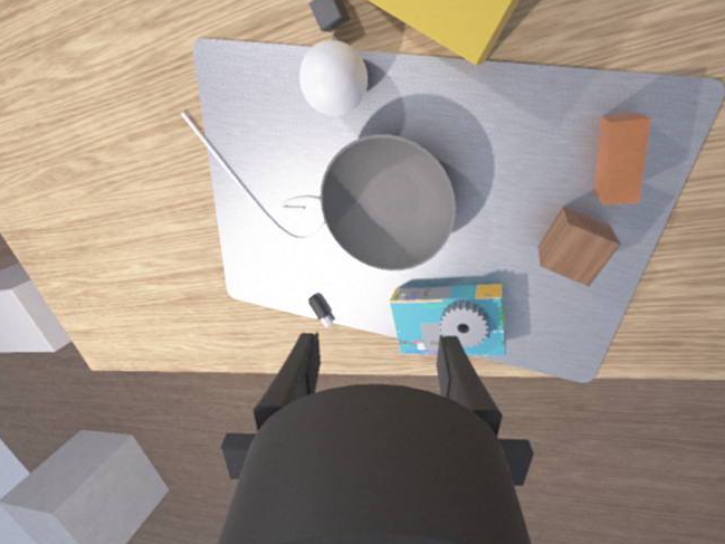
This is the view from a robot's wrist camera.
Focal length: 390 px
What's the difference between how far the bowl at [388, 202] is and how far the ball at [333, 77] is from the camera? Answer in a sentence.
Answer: Subtracting the depth of the ball at [333, 77] from that of the bowl at [388, 202] gives 10.2 centimetres.
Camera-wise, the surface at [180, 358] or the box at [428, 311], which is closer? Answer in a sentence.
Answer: Of the surface at [180, 358] and the box at [428, 311], the camera is closer to the box at [428, 311].
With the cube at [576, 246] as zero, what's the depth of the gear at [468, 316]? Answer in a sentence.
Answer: The additional distance from the camera to the gear at [468, 316], beyond the cube at [576, 246], is 7.4 centimetres.
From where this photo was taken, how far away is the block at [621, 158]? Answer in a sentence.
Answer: The estimated depth of the block at [621, 158] from the camera is 33.5 centimetres.
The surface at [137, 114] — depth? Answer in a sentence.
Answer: Seen from the camera, the surface at [137, 114] lies at a depth of 53.2 centimetres.
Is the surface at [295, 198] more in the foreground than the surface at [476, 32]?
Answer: no
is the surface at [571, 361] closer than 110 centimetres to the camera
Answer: yes
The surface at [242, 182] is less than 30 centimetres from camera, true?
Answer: no
